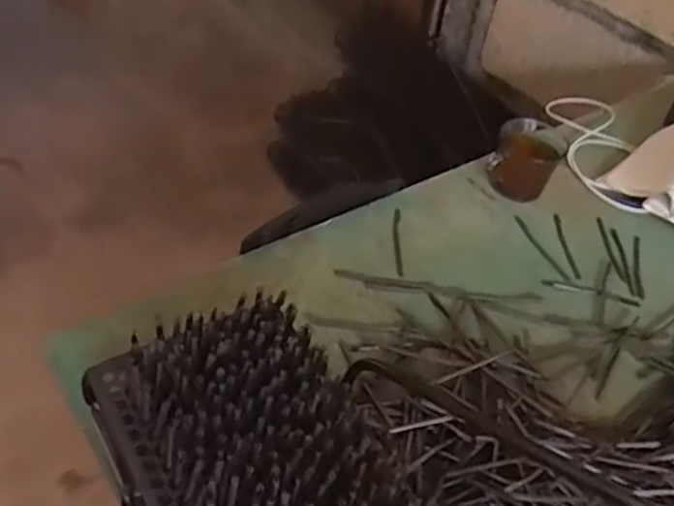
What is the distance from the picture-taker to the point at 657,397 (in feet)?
1.871

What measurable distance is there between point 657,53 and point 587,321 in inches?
31.58

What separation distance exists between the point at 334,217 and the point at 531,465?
319 mm

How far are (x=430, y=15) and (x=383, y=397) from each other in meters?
1.106

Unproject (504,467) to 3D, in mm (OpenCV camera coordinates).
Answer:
(125, 160, 490)

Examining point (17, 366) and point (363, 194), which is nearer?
point (363, 194)

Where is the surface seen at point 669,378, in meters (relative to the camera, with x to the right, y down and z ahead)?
(0.299, 0.113, 0.589)

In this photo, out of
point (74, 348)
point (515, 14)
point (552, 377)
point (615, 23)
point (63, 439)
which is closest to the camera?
point (74, 348)

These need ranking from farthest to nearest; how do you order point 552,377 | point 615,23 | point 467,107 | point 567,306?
point 467,107, point 615,23, point 567,306, point 552,377

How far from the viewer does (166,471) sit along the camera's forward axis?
1.268 ft

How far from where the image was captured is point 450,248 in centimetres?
67.0

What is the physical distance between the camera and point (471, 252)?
0.675m

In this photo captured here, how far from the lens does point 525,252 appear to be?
0.693m

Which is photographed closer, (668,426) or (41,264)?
(668,426)

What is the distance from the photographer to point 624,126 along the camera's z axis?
3.122 feet

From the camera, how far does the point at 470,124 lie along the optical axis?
1643 mm

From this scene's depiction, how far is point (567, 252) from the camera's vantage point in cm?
69.9

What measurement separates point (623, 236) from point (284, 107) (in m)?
0.988

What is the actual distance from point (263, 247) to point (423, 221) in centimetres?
17.3

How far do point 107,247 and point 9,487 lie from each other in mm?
503

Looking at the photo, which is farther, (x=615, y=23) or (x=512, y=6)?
(x=512, y=6)

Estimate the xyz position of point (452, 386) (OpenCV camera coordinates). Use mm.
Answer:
(96, 111, 546)

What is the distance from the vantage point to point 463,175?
2.481 feet
